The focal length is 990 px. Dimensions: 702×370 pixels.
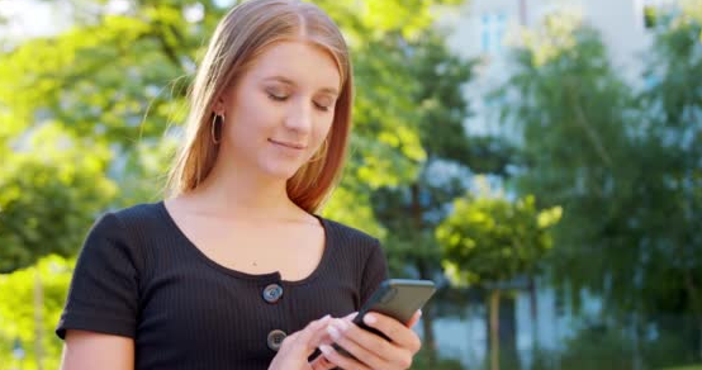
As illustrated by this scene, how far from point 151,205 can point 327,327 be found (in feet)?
1.39

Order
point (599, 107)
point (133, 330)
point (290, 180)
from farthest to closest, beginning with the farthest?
point (599, 107) → point (290, 180) → point (133, 330)

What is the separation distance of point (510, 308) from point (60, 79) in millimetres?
15290

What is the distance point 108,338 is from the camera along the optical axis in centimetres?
150

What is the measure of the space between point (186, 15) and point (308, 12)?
10804 mm

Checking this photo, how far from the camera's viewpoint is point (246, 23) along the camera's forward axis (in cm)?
165

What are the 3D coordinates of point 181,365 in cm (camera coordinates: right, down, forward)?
(-26, 28, 154)

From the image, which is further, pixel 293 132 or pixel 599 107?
pixel 599 107

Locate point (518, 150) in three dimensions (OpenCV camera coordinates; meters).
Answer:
(3.54, -0.73, 20.85)

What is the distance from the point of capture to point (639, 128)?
18945 millimetres

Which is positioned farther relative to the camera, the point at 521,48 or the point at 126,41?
the point at 521,48

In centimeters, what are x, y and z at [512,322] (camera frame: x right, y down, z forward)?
(405, 345, 2480)

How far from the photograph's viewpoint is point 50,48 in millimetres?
12393

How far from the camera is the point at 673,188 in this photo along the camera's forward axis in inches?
739

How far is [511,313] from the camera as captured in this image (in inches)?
975

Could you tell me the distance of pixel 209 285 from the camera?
1.58m

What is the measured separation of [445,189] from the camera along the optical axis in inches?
892

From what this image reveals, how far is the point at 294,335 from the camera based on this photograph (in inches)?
57.9

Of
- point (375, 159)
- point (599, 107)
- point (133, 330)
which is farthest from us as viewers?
point (599, 107)

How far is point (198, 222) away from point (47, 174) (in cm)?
720

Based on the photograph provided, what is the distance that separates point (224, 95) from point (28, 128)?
1203 cm

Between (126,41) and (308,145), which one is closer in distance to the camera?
(308,145)

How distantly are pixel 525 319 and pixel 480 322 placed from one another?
139 centimetres
